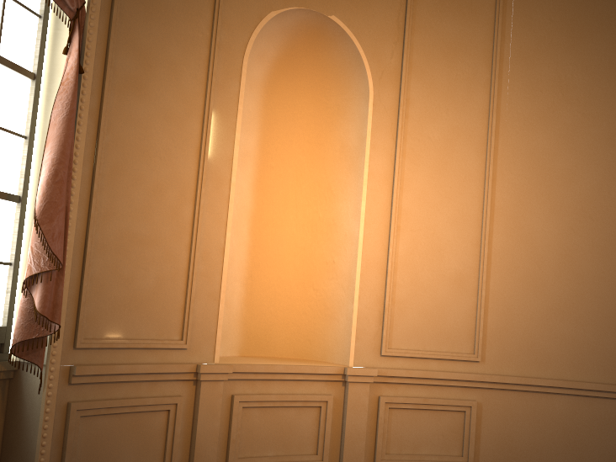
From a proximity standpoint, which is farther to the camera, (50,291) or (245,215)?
(245,215)

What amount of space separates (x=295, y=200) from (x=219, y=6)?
141cm

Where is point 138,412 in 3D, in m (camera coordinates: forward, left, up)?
(4.02, 0.90, -0.97)

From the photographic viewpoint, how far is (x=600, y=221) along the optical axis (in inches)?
200

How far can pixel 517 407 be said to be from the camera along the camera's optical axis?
16.4ft

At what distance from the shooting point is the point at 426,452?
491cm

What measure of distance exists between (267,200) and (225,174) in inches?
28.5

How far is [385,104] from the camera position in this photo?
4988 millimetres

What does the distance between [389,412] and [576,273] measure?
1601 millimetres

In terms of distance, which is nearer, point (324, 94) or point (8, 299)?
point (8, 299)

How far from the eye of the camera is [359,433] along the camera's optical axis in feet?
15.6

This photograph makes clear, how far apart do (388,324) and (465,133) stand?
56.2 inches

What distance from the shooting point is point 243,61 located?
14.8 feet

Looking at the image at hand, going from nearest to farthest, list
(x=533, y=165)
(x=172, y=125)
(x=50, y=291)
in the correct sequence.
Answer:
1. (x=50, y=291)
2. (x=172, y=125)
3. (x=533, y=165)

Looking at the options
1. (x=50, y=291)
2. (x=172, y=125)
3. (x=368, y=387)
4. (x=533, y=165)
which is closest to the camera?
(x=50, y=291)

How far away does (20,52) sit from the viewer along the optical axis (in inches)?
145

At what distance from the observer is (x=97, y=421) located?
12.6ft

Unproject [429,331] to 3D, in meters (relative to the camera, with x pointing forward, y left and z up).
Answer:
(4.98, -0.82, -0.67)

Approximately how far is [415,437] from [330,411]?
0.64 metres

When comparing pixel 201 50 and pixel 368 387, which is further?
pixel 368 387

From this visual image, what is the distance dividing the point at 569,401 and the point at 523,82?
2.23 m

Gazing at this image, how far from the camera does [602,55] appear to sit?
519 cm

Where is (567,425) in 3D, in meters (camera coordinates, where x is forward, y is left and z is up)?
(4.98, -1.76, -1.31)
